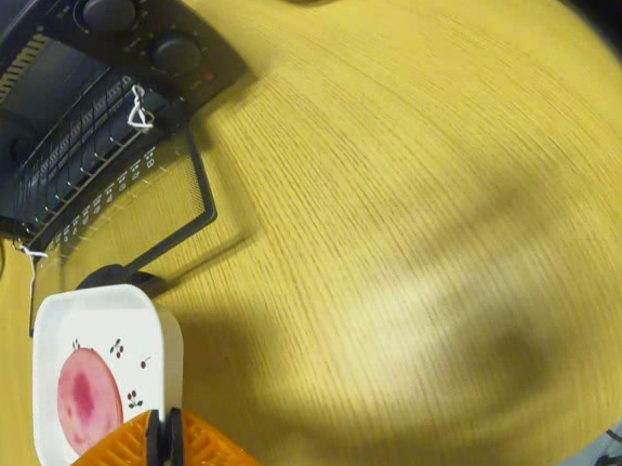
the black toaster oven near (80, 104) further than 800 mm from cam Answer: No
Compare the depth of the point at (223, 30) and the pale wooden bench near (426, 234). Which is farther? Use a full sentence. Answer: For the point at (223, 30) versus the pale wooden bench near (426, 234), the deeper object is the point at (223, 30).
Depth estimate for the point at (340, 170), please. Tell me briefly. Answer: The depth of the point at (340, 170) is 233 mm.
Let me know the depth of the point at (382, 226). Use a full sentence. Answer: From the viewpoint of this photo, the point at (382, 226) is 214 mm away.
Is the distance from the camera to the point at (378, 269) smaller than the distance from the camera to the point at (114, 460)? Answer: No
Distance to the point at (83, 149) exceeds distance to the point at (408, 102) by how much? Use a full sentence. Answer: The point at (83, 149) is more remote from the camera than the point at (408, 102) by 78 mm.
If I drew a straight line from the black toaster oven near (80, 104) to the point at (223, 30), how long would it be? Use a full sentence. Answer: The distance of the black toaster oven near (80, 104) from the point at (223, 30) is about 201 mm.
